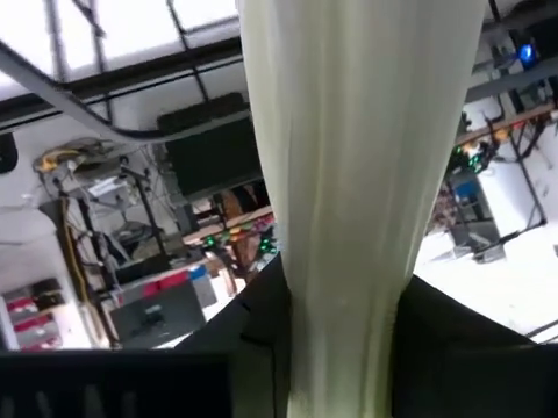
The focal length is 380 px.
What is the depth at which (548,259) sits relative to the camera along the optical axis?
4.418m

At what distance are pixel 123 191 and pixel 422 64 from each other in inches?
140.10

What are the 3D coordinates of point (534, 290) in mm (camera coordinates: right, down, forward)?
(3008, 965, 4234)

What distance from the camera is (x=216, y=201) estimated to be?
2.877 meters

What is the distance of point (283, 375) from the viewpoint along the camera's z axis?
74 mm

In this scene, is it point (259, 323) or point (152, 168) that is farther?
point (152, 168)

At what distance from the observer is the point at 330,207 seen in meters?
0.071

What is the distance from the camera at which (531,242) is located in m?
4.440

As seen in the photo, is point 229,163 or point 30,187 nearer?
point 229,163

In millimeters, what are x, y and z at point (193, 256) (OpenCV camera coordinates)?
(-746, 412, 3386)

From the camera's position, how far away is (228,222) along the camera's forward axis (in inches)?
109.84

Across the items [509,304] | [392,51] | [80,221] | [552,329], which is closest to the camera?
[392,51]

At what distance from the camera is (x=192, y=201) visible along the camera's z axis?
2.531m

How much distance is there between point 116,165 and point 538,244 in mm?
4751

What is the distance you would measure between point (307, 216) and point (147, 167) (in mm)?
3301

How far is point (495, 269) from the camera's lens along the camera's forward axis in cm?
441.3

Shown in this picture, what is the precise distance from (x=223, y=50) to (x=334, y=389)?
311 millimetres
